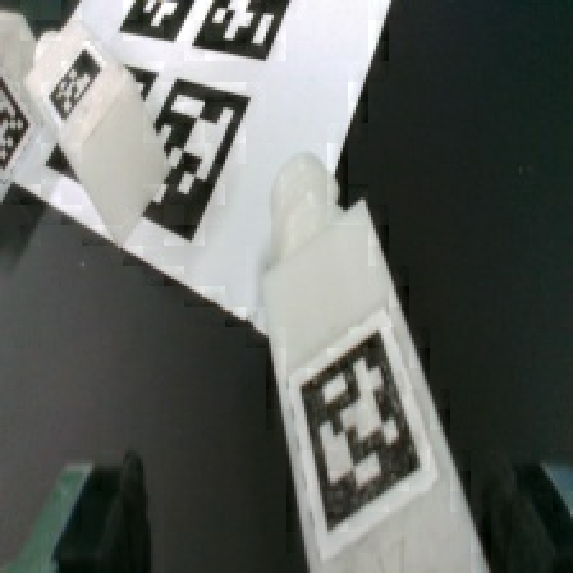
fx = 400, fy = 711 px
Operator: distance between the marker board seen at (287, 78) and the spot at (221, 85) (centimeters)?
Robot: Around 3.5 centimeters.
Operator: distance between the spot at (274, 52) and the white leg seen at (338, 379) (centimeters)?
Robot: Around 12.6 centimeters.
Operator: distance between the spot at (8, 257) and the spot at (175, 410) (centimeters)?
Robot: Around 12.1 centimeters.
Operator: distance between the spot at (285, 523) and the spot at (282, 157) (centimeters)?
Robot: Around 8.4 centimeters.
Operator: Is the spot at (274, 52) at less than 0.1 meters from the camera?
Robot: no
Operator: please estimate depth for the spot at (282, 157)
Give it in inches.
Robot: Estimated at 6.5 inches.
